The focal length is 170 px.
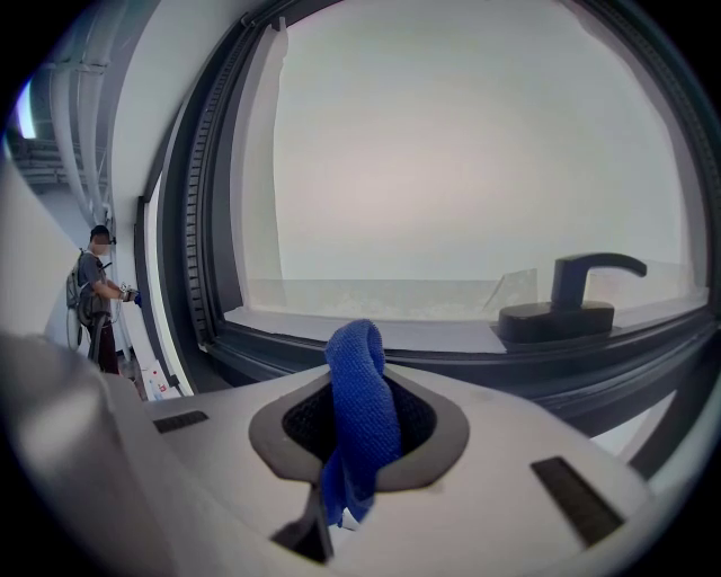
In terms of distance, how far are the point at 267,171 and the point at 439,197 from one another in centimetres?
22.9

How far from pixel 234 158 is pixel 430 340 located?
36.8 centimetres

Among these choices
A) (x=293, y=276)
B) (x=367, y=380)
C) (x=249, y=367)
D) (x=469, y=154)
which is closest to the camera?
(x=367, y=380)

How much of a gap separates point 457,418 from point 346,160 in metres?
0.218

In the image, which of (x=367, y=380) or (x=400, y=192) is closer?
(x=367, y=380)

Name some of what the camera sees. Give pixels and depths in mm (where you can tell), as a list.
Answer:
- window handle (578, 294)
- blue cloth (357, 406): 63 mm

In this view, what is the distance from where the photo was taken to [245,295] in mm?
234

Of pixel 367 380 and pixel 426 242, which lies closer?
pixel 367 380

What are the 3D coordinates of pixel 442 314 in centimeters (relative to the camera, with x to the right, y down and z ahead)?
(7.4, 3.0, 14.8)

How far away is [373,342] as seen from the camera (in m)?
0.088

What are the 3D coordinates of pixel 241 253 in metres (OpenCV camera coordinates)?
(-0.189, -0.047, 0.231)

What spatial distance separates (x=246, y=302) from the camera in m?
0.235

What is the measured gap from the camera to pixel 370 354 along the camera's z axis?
0.078m

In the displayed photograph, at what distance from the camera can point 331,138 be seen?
0.159 meters

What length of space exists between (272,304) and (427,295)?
0.203 m

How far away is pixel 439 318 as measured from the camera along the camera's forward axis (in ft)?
0.489

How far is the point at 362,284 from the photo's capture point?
173 millimetres

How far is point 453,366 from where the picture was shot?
0.305ft
